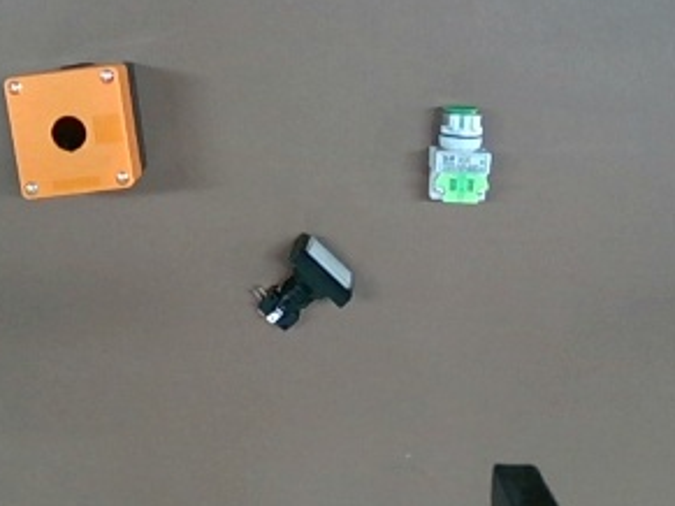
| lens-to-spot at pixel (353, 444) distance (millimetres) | 679 |
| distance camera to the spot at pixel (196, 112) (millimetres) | 605 |
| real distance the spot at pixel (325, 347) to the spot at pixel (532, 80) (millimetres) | 237 |
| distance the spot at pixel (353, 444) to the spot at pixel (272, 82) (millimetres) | 271 |
